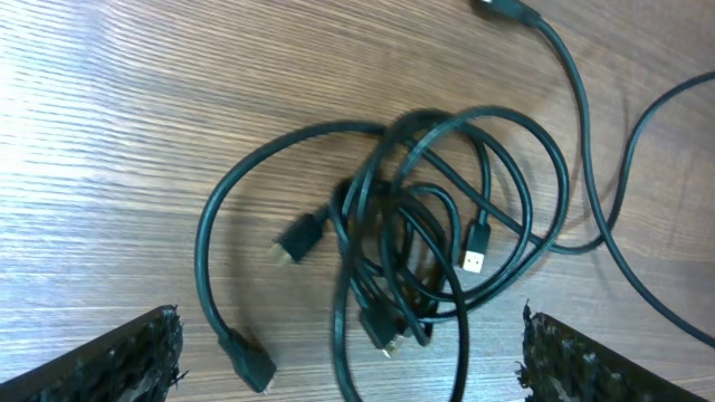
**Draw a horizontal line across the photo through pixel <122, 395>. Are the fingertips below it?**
no

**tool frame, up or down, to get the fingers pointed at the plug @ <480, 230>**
down

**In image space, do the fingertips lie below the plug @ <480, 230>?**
yes

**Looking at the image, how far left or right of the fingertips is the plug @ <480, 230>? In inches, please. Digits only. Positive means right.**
3.0

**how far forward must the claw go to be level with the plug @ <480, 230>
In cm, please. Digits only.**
12.4

